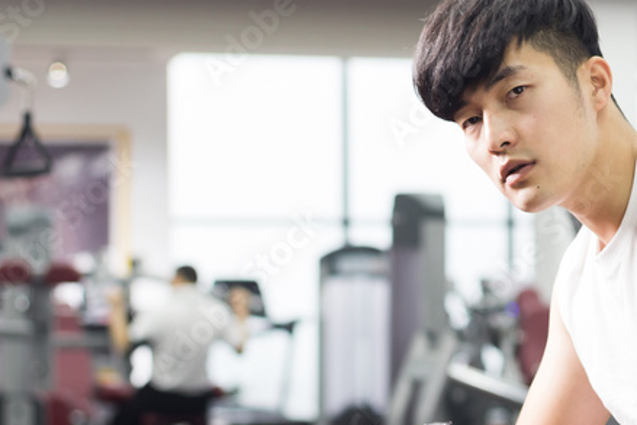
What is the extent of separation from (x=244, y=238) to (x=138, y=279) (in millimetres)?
2545

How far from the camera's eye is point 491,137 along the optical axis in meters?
1.35

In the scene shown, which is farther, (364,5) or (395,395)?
(364,5)

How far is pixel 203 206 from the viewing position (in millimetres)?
11091

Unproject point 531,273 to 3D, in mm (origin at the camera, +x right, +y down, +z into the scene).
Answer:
(1494, 426, 8959)

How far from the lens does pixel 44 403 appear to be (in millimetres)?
6294

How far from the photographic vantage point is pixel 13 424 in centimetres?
566

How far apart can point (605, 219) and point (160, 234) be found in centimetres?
966

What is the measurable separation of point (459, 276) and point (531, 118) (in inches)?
368

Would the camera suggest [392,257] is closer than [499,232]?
Yes

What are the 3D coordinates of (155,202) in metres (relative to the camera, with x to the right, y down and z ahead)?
(-1.37, -0.08, 10.95)

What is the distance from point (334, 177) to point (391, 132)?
610 mm

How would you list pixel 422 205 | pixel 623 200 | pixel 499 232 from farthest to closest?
pixel 499 232
pixel 422 205
pixel 623 200

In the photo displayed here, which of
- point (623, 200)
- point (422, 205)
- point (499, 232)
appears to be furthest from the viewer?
point (499, 232)

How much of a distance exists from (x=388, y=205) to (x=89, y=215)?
8.23 feet

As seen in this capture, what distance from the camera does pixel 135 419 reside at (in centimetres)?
697

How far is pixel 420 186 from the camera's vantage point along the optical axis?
10.8 metres

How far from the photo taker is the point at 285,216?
11.0 metres

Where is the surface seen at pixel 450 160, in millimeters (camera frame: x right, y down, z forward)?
(1131, -445, 11026)

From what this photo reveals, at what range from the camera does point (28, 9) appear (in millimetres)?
8337

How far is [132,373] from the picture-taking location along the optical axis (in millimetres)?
10223

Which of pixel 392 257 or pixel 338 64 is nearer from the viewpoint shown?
pixel 392 257

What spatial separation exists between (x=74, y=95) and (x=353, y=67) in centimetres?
233
